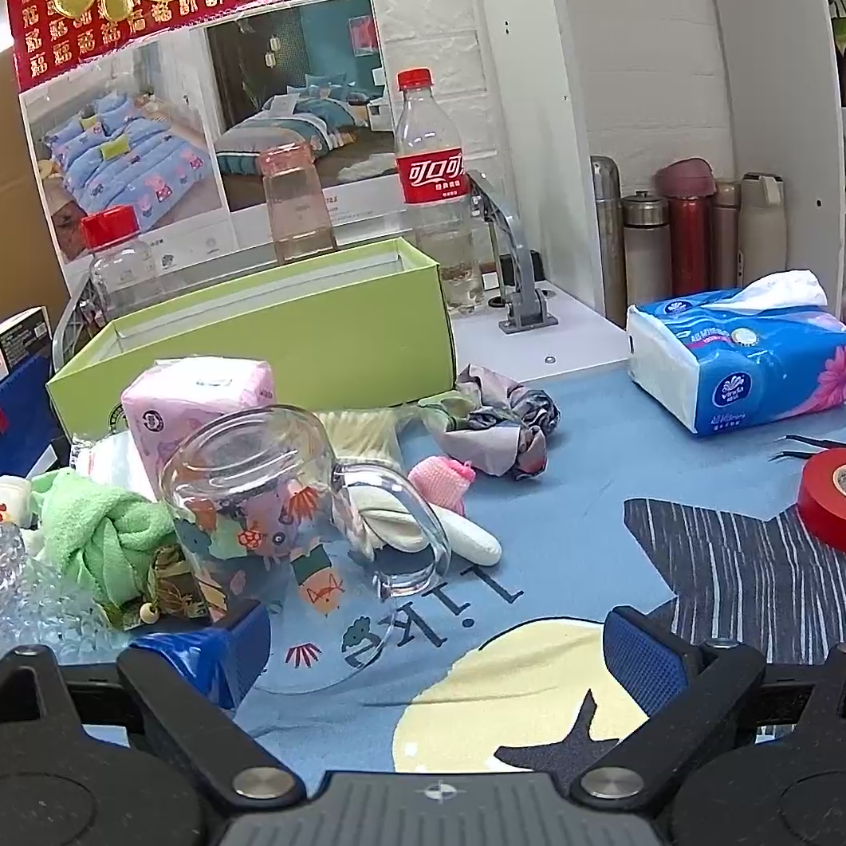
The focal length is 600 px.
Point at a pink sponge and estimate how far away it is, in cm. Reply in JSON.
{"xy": [440, 480], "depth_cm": 28.1}
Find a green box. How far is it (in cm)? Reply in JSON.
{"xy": [352, 329], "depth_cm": 37.4}
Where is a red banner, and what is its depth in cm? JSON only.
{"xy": [72, 23], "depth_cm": 42.1}
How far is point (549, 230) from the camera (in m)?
0.574
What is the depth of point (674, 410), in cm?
35.3
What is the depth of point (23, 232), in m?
0.526
